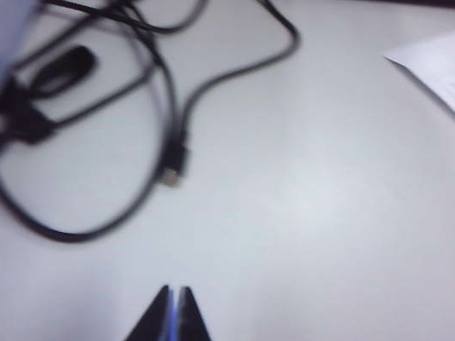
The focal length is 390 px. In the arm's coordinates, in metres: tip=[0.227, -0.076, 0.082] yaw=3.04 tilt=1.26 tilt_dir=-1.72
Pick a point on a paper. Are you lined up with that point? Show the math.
Paper: pixel (446, 72)
Spot straight below the gripper: below the picture
Error right in the picture ≈ 0.189 m
Error up in the picture ≈ 0.198 m
Picture right, in the arm's axes = (cos(yaw), sin(yaw)) = (cos(3.04), sin(3.04)) = (-0.995, 0.101)
Picture up, in the arm's axes = (-sin(yaw), cos(yaw)) = (-0.101, -0.995)
Move = error right * picture right + error up * picture up = 0.189 * (-0.995, 0.101) + 0.198 * (-0.101, -0.995) = (-0.208, -0.178) m
Target = tip + move = (0.227, -0.076) + (-0.208, -0.178) = (0.019, -0.254) m
Distance to move = sqrt((-0.208)^2 + (-0.178)^2) = 0.274 m
Lined up (within 0.02 m)? 0.274 >= 0.02, so no
